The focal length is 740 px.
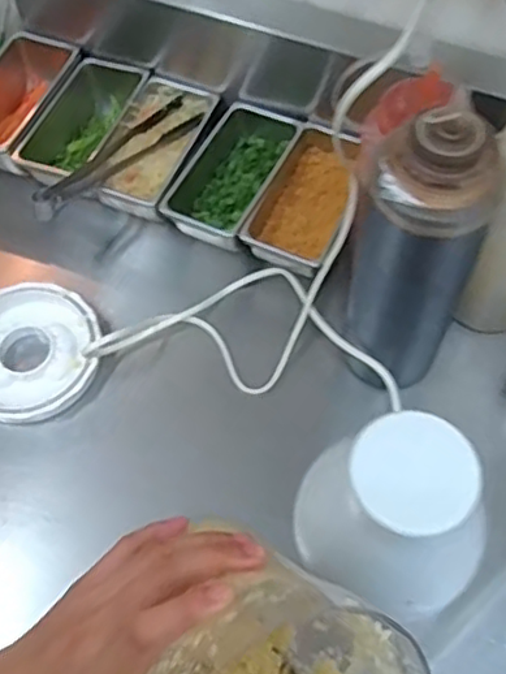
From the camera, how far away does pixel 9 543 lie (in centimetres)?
57.7

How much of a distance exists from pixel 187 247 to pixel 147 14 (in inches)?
9.46

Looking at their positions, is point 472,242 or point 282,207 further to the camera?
point 282,207

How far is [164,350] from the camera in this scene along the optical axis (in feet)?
2.06

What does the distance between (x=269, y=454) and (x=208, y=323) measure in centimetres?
12.6

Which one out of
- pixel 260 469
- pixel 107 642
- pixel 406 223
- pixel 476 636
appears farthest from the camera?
pixel 260 469

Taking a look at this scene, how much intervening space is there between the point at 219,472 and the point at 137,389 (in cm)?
9.7

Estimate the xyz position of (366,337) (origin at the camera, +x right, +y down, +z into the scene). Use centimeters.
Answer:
(8.7, 0.0, 57.0)

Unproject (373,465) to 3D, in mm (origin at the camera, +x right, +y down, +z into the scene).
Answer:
(72, 76, 440)

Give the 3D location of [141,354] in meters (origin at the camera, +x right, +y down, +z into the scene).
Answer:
(-0.094, 0.015, 0.625)

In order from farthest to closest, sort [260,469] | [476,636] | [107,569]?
[260,469] → [476,636] → [107,569]

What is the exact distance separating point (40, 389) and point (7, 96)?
314mm

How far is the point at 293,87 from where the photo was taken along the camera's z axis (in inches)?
26.48

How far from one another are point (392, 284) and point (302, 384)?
0.446 ft

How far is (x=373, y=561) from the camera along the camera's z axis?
0.48 meters

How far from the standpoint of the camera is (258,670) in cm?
37.7

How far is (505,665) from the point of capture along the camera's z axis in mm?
511

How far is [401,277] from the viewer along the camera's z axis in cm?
49.0

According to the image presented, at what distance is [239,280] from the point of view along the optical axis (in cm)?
65.3

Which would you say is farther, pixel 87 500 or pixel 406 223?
pixel 87 500

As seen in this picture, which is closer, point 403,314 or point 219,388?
point 403,314

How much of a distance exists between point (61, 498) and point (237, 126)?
36.5 centimetres

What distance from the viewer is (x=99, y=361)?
24.31 inches
